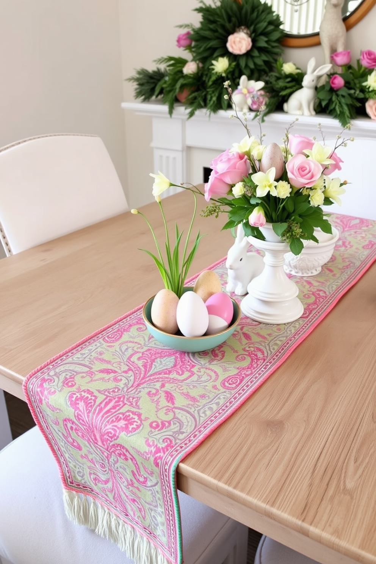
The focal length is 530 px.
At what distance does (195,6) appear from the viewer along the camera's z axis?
2.61 m

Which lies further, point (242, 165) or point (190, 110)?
point (190, 110)

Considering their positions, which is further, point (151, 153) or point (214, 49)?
point (151, 153)

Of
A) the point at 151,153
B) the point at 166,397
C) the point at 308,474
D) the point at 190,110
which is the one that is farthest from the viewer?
the point at 151,153

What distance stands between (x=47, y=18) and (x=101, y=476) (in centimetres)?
235

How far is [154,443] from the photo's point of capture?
726 mm

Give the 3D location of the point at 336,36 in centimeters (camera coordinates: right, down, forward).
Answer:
(62, -102, 221)

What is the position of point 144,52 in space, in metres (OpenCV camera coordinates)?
(-0.24, -1.25, 2.87)

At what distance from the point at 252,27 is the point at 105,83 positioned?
0.94 m

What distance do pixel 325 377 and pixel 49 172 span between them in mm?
1049

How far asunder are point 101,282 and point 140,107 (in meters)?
1.69

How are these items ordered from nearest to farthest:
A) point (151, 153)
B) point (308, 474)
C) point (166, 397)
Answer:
point (308, 474) → point (166, 397) → point (151, 153)

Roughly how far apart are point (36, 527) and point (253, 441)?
465 mm

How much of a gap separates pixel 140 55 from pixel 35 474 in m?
2.48

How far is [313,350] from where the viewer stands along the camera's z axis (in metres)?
0.95

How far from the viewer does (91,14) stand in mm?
2719

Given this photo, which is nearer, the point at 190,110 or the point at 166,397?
the point at 166,397

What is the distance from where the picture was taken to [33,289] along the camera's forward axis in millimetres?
1195

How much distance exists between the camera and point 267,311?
3.38ft

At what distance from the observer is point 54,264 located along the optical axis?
133 centimetres

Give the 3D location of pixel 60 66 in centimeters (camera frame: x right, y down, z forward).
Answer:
(-64, -107, 264)

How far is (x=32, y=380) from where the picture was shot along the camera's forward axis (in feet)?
2.84

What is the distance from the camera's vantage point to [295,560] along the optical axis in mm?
874
